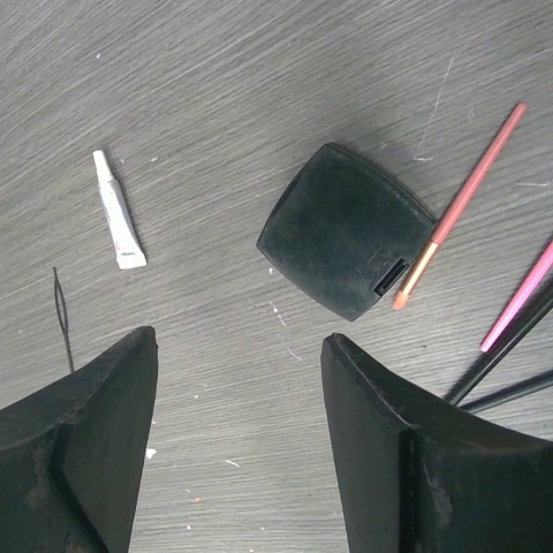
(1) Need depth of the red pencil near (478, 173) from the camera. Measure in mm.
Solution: It's roughly 216 millimetres from the lens.
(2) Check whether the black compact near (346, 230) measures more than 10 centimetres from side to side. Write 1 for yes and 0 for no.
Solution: 0
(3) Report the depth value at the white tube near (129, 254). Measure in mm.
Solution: Its depth is about 301 millimetres.
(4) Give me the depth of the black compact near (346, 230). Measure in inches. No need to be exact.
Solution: 9 inches or so.
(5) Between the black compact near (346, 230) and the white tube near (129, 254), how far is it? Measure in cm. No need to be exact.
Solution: ~14 centimetres
